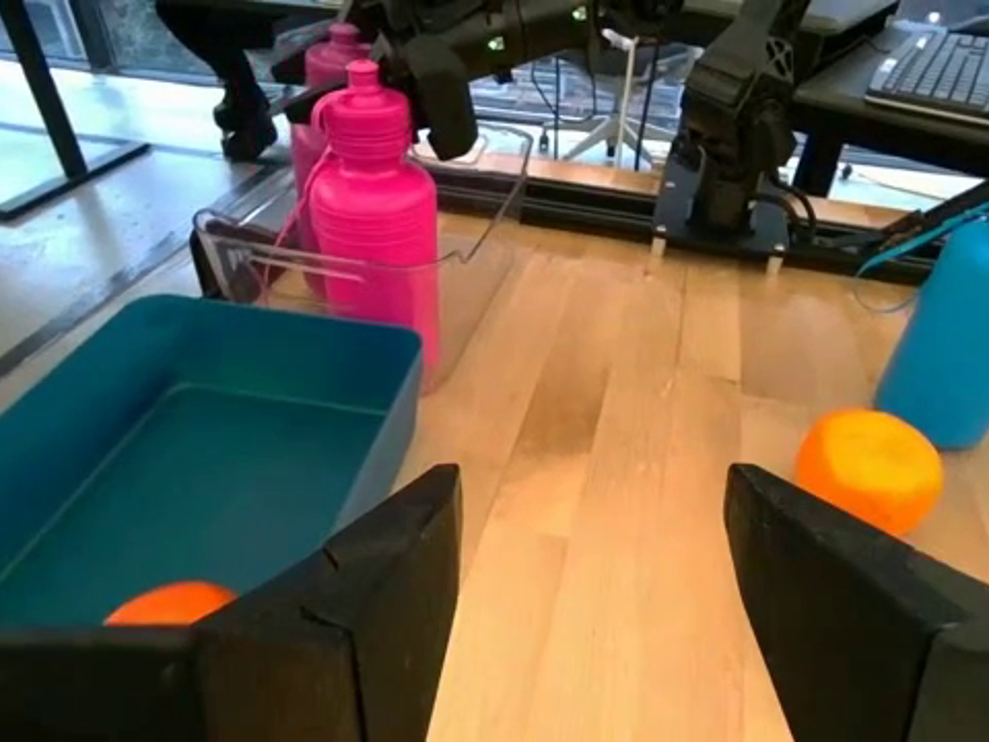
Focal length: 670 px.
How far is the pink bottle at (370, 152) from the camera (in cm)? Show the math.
Physical size ~ 14.1 cm
Opposite edges: (368, 60), (374, 320)
Apparent size = sqrt((374 - 368)**2 + (320 - 60)**2) = 260 px
Distance = focal length * physical size / apparent size = 670 * 14.1 / 260 = 36.3 cm
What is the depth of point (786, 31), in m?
0.530
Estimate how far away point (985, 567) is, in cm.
36.1
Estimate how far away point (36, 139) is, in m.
2.851
